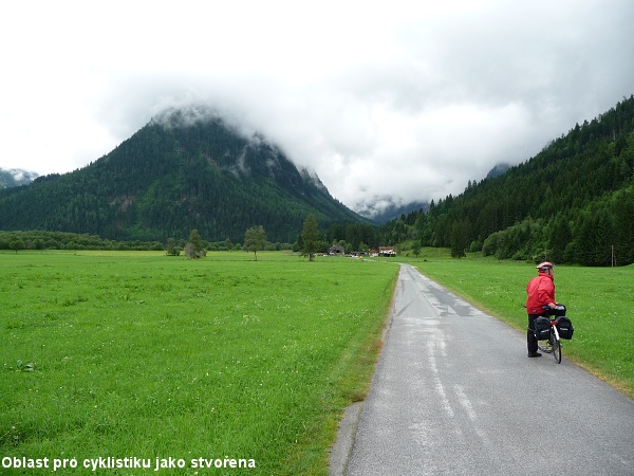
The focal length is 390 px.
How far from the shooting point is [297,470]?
600 centimetres

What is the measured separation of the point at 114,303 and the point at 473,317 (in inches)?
856

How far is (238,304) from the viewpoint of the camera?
81.3 feet

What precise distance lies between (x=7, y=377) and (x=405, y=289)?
33.7 m

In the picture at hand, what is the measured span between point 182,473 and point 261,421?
1.89 m

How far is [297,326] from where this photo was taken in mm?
18016

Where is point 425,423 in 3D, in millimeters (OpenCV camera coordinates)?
(2103, 3601, 7480)

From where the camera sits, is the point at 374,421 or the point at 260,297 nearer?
the point at 374,421

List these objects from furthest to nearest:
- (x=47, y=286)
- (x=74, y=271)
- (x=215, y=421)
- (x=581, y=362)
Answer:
1. (x=74, y=271)
2. (x=47, y=286)
3. (x=581, y=362)
4. (x=215, y=421)

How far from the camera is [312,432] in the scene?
289 inches

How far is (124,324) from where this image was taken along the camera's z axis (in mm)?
17438

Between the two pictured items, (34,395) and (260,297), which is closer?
(34,395)

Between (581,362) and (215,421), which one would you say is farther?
(581,362)

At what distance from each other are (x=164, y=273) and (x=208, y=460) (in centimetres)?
5289

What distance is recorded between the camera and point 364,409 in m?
8.32

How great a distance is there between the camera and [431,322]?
65.6ft

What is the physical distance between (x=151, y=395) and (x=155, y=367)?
2.47 metres

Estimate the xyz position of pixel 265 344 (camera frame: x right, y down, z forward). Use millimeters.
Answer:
(-1891, 3918, 14211)

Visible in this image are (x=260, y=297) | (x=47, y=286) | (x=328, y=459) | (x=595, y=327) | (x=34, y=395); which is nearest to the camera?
(x=328, y=459)

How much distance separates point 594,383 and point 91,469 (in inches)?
460

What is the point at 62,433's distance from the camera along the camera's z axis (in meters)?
7.18

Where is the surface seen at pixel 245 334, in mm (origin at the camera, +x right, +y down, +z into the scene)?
(-2938, 3982, 15867)

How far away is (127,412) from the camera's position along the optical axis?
798cm
